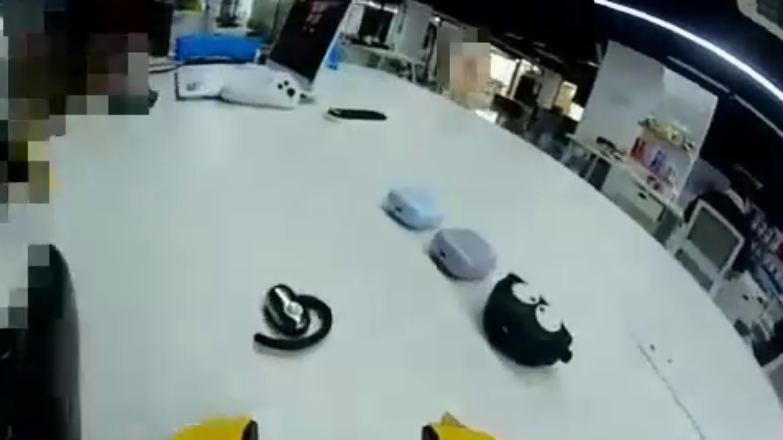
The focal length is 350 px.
Question: If we want the laptop at column 317, row 27 and the black pouch at column 526, row 319 less likely to touch, which way should the black pouch at column 526, row 319 be nudged sideways in the picture, right or left?
Answer: right

Question: Which sideways nudge to the laptop at column 317, row 27 is the risky one with the black pouch at column 526, row 319 nearby, right or left from the camera's view?
Answer: right

